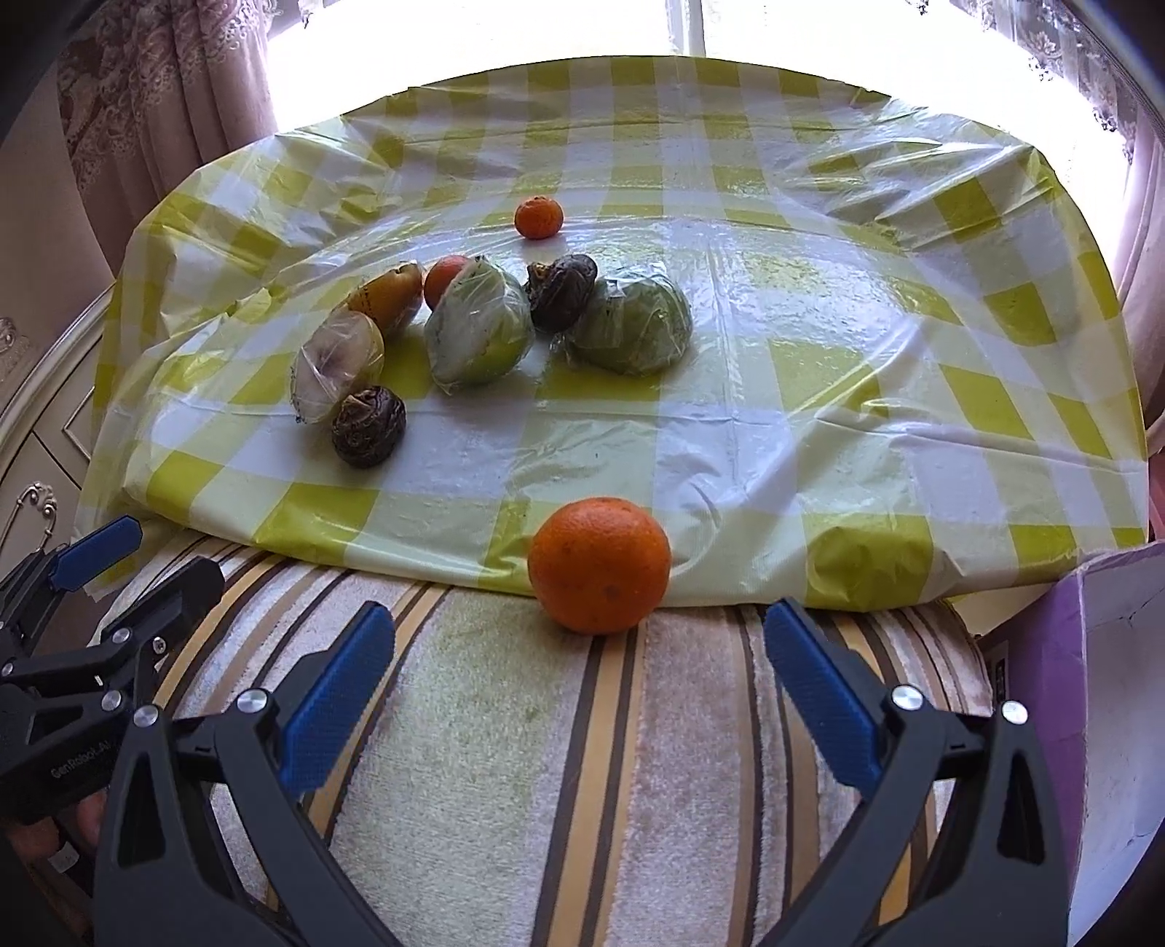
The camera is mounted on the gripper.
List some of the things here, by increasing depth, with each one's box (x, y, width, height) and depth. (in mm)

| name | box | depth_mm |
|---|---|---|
| striped cushion | [111, 533, 879, 414] | 99 |
| orange fruit | [527, 498, 144, 136] | 118 |
| dark brown wrinkled fruit | [331, 386, 75, 82] | 177 |
| green fruit in plastic | [424, 256, 110, 136] | 180 |
| checkered plastic tablecloth | [77, 58, 1070, 551] | 188 |
| dark brown wrinkled fruit | [524, 254, 74, 80] | 189 |
| green fruit in plastic | [566, 270, 127, 105] | 189 |
| pale onion in plastic | [290, 305, 94, 118] | 191 |
| yellow brown fruit | [346, 262, 78, 78] | 206 |
| orange fruit | [424, 254, 48, 55] | 219 |
| orange fruit | [514, 196, 50, 44] | 302 |

